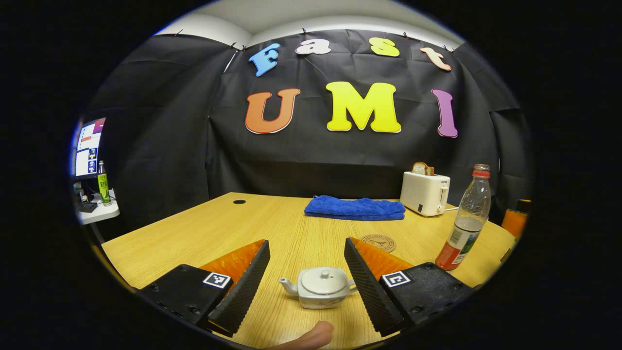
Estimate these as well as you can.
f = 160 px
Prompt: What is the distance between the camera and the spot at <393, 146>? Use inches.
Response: Maybe 22.6 inches.

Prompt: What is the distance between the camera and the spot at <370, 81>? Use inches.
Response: Maybe 21.8 inches.

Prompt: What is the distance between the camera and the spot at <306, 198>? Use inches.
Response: Maybe 26.7 inches.

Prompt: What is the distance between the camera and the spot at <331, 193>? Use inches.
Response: Maybe 26.4 inches.

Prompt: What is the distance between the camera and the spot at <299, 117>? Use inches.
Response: Maybe 26.0 inches.

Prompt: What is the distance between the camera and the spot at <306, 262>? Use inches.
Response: Maybe 9.8 inches.

